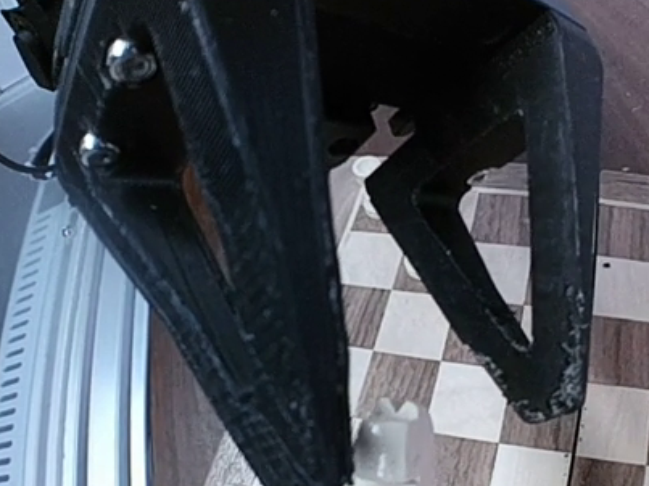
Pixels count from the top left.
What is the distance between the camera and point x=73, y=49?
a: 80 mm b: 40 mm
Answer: a
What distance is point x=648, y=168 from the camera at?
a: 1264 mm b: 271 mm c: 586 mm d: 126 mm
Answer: b
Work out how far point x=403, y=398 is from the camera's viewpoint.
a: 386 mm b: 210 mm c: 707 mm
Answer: b
